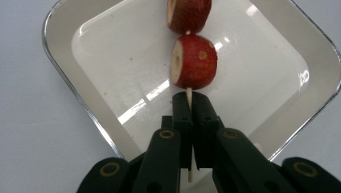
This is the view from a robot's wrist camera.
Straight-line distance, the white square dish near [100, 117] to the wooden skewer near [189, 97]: 5.7 cm.
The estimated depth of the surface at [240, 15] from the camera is 13.4 cm.
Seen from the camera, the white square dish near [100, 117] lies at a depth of 10.9 cm.
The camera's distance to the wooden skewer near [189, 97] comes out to 9.2 cm.
